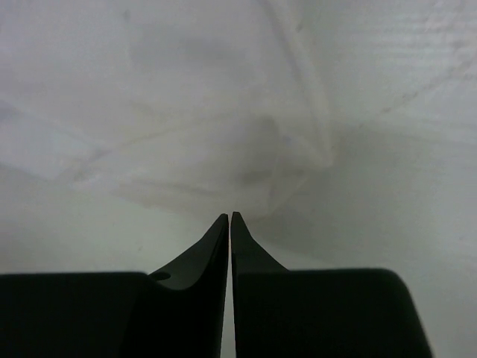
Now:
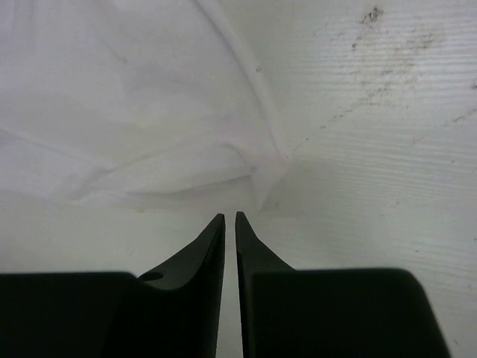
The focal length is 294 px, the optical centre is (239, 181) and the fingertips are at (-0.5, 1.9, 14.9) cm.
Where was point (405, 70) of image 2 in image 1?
out of view
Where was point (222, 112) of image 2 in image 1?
[249, 84]
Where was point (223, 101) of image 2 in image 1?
[250, 69]
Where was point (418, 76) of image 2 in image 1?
out of view
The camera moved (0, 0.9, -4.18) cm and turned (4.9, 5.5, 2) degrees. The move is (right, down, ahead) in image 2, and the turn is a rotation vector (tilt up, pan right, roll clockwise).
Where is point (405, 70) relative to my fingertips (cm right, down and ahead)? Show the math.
In image 1: out of view, so can't triangulate
Depth ≈ 16.4 cm
Right of the camera = (x − centre x) × depth / focal length = (405 − 239) × 16.4 / 294 = 9.3 cm
Down from the camera = (y − centre y) × depth / focal length = (70 − 181) × 16.4 / 294 = -6.2 cm
From the fingertips = (right, down, depth) − fingertips = (9.3, -6.2, 16.4) − (-0.5, 1.9, 14.9) = (9.8, -8.1, 1.5) cm
If I closed now, would that point be between the fingertips? no
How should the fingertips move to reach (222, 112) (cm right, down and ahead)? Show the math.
In image 1: (249, 84)
Lens distortion: small
Corrected for the turn = (249, 84) rotated by (-4.9, -5.5, -2) degrees = (218, 111)
Parallax in x = 218 − 222 = -4 px, too small to triangulate
Depth ≈ 19.6 cm
Right of the camera = (x − centre x) × depth / focal length = (222 − 239) × 19.6 / 294 = -1.1 cm
Down from the camera = (y − centre y) × depth / focal length = (112 − 181) × 19.6 / 294 = -4.6 cm
From the fingertips = (right, down, depth) − fingertips = (-1.1, -4.6, 19.6) − (-0.5, 1.9, 14.9) = (-0.6, -6.5, 4.7) cm
If I closed now, would that point be between the fingertips? no
